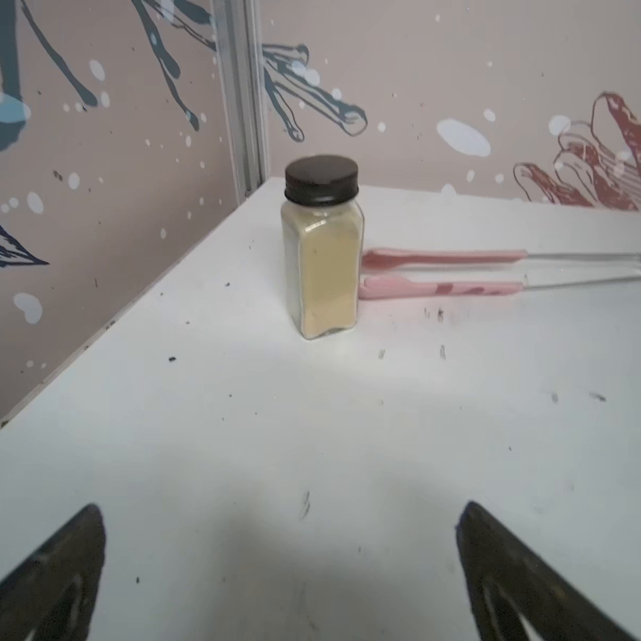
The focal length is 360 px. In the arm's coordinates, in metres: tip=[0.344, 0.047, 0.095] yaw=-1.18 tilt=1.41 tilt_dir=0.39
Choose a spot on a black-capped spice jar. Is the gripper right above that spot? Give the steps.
Black-capped spice jar: pixel (322, 260)
Going straight down, the gripper lands at: (284, 621)
Error right in the picture: about 0.027 m
Error up in the picture: about 0.145 m
Picture right, in the arm's axes = (cos(yaw), sin(yaw)) = (cos(-1.18), sin(-1.18)) = (0.381, -0.925)
Picture up, in the arm's axes = (-sin(yaw), cos(yaw)) = (0.925, 0.381)
Move = error right * picture right + error up * picture up = 0.027 * (0.381, -0.925) + 0.145 * (0.925, 0.381) = (0.144, 0.030) m
Target = tip + move = (0.344, 0.047) + (0.144, 0.030) = (0.488, 0.077) m
Length of the move = sqrt(0.144^2 + 0.030^2) = 0.147 m
Lined up (within 0.02 m)? 0.147 >= 0.02, so no
